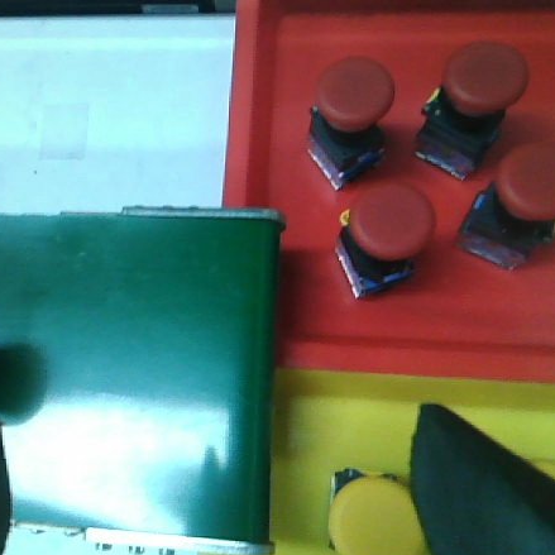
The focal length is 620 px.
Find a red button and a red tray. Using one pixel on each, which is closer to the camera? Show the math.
Red button: at (355, 87), depth ~ 30.5 cm
Red tray: at (468, 319), depth ~ 34.3 cm
Compare the depths: 30.5 < 34.3
Answer: red button
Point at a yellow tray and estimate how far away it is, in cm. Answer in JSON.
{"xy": [339, 420], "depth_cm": 33.7}
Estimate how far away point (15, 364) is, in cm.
29.5
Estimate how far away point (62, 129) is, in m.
0.411
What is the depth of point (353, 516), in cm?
25.3
